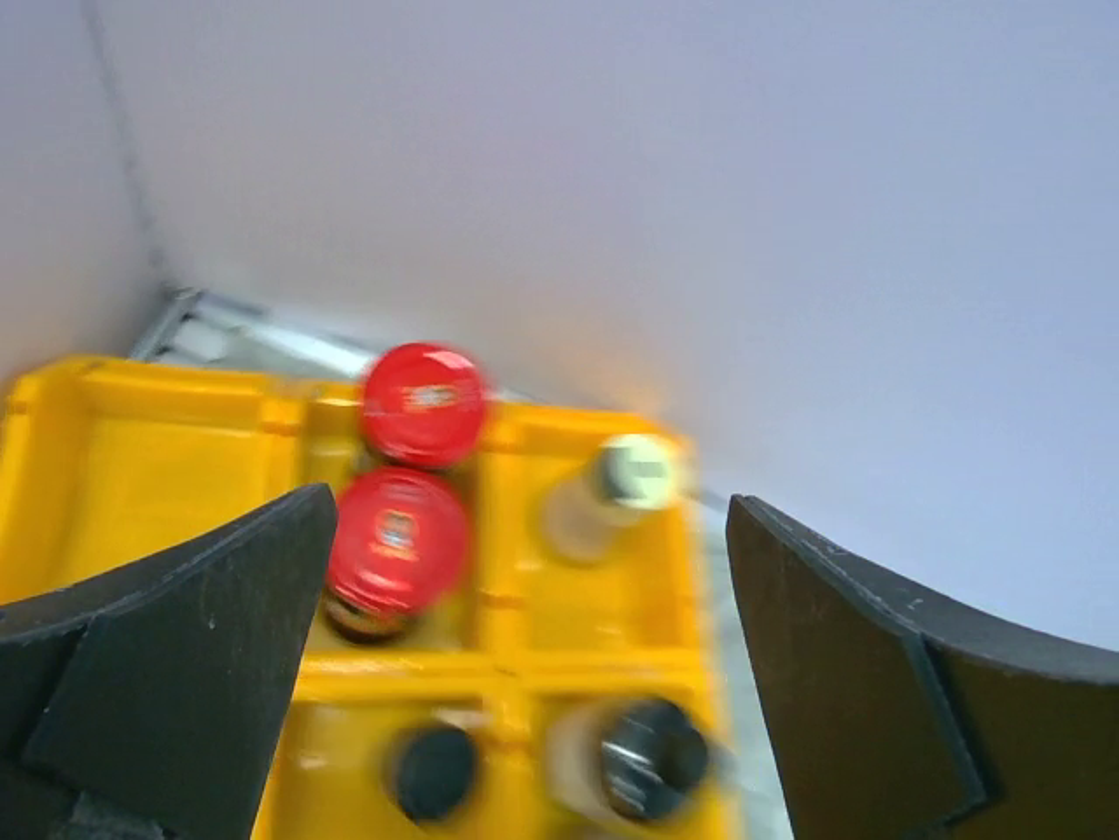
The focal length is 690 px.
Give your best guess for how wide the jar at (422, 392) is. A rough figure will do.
6 centimetres
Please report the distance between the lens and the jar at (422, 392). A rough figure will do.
33 centimetres
